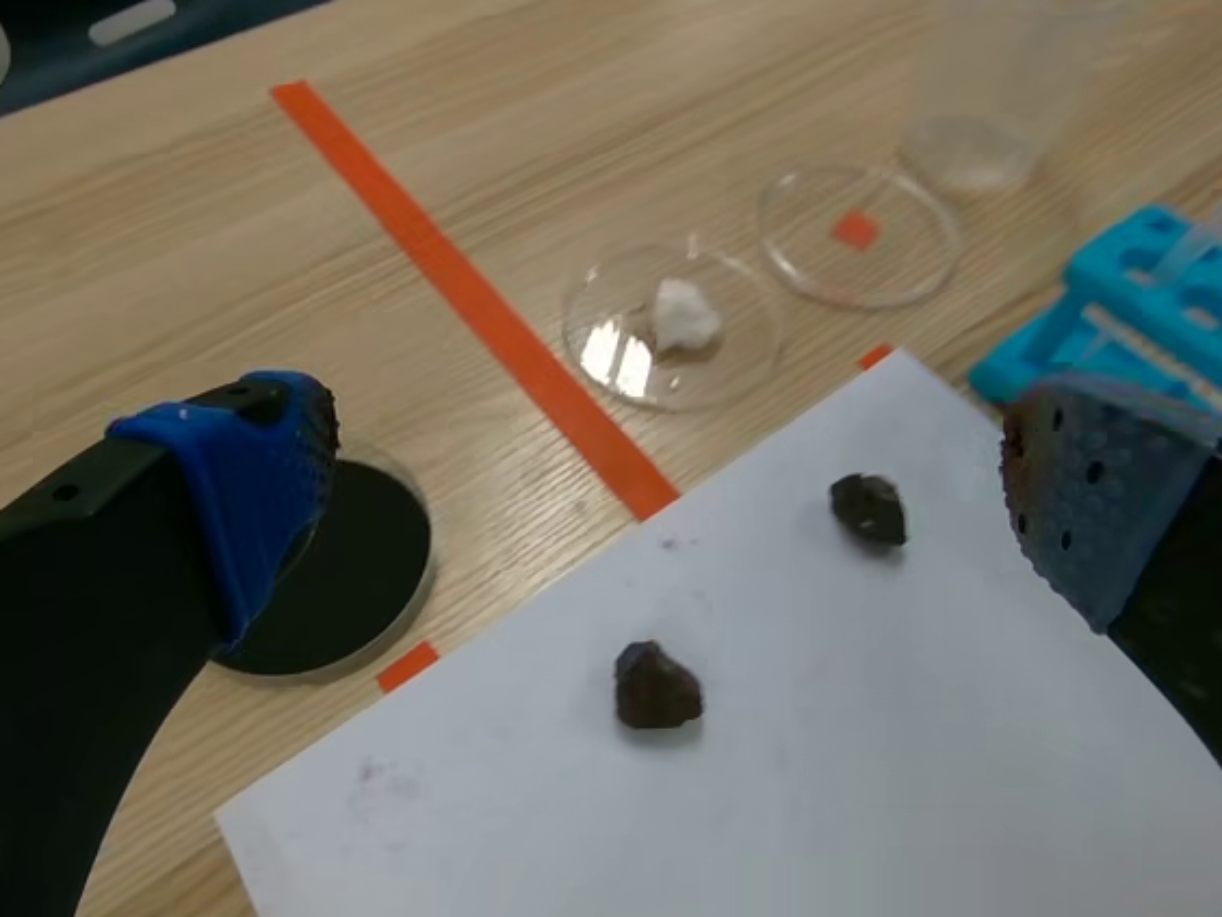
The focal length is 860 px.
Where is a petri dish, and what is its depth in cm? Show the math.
Pixel: (854, 235)
Opposite edges: (761, 237), (958, 237)
Span in pixels = 958 - 761 = 197 px
Real span: about 9.1 cm
Distance = focal length * real span / span in pixels = 860 * 9.1 / 197 = 39.7 cm
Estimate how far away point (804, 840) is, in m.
0.242
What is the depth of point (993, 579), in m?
0.289
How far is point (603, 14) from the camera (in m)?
0.501
